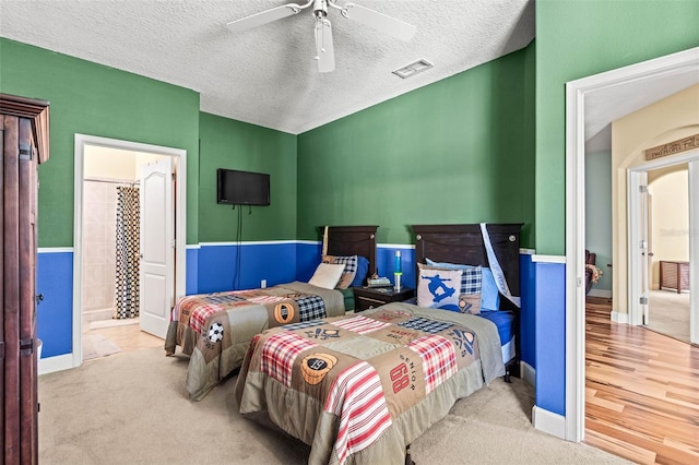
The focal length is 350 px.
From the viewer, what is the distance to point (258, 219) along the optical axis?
5102 millimetres

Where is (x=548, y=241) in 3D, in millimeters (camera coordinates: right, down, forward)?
(1229, 57, 2143)

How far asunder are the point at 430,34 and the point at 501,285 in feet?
7.09

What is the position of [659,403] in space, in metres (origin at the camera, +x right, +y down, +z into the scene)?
(2.16, 1.19, 2.43)

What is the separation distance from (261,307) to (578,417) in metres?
2.38

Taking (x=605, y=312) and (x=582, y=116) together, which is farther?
(x=605, y=312)

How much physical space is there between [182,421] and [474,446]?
1.82m

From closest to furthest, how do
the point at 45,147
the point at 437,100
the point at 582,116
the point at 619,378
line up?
the point at 45,147 < the point at 582,116 < the point at 619,378 < the point at 437,100

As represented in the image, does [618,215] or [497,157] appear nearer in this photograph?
[497,157]

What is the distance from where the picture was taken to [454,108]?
11.4ft

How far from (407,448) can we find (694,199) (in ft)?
13.9

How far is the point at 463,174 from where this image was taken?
3.43 m

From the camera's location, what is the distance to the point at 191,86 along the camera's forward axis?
3.81m

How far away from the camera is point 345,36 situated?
2.81m

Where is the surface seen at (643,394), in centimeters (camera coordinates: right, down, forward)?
(216, 119, 256)

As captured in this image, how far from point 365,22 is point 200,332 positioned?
2614 millimetres

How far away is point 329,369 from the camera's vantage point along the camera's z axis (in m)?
1.74

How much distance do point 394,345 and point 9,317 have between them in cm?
168

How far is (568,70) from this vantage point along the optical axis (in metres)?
2.08

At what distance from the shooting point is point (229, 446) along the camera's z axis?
6.57 feet

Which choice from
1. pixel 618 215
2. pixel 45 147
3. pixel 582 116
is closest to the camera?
pixel 45 147

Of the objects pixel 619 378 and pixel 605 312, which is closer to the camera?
pixel 619 378

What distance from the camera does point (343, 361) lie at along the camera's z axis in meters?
1.78
